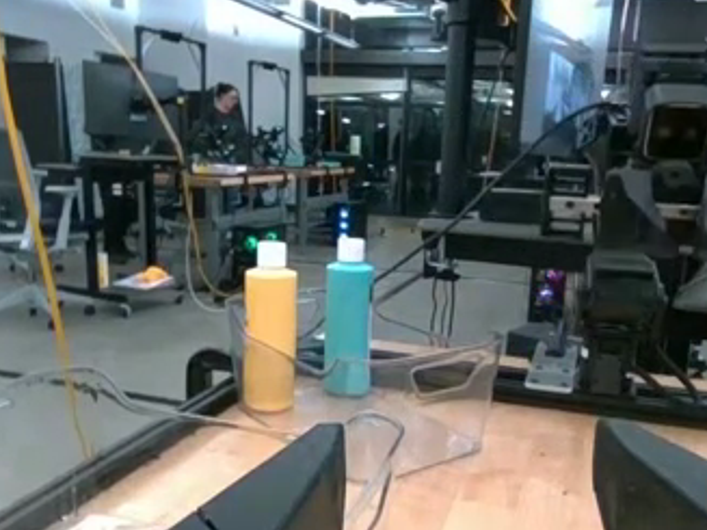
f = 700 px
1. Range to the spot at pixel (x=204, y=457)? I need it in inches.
Looks like 23.1 in.
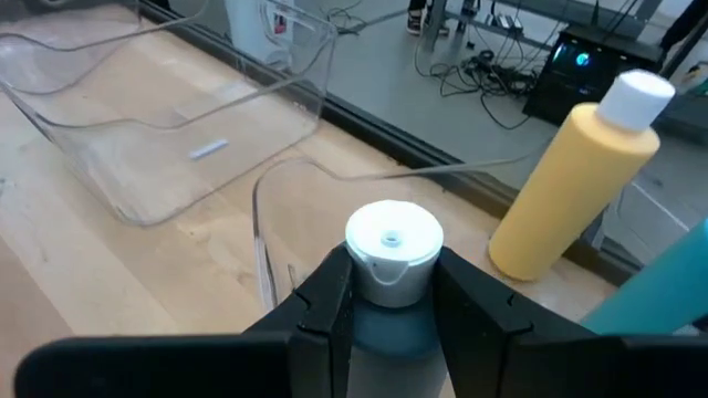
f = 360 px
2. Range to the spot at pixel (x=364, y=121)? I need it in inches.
Looks like 15.9 in.
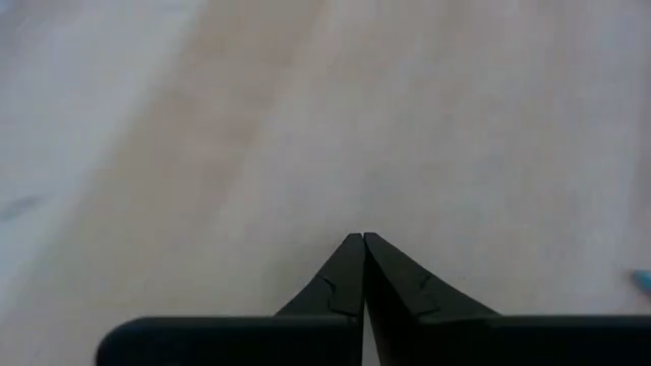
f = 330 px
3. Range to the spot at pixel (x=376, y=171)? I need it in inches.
Looks like 4.4 in.
